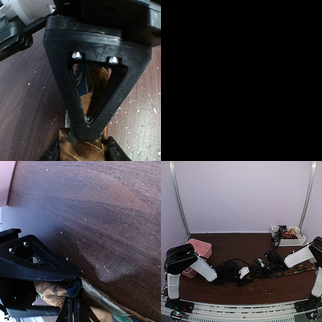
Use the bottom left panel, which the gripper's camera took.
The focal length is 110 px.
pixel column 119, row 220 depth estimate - 71 millimetres.
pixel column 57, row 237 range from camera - 124 millimetres.
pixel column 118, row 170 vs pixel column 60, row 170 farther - Pixel column 60, row 170.
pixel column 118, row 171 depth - 64 millimetres.
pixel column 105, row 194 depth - 75 millimetres.
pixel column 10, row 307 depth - 96 millimetres.
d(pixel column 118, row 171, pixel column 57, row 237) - 90 millimetres.
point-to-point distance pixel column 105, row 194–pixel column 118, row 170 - 21 millimetres.
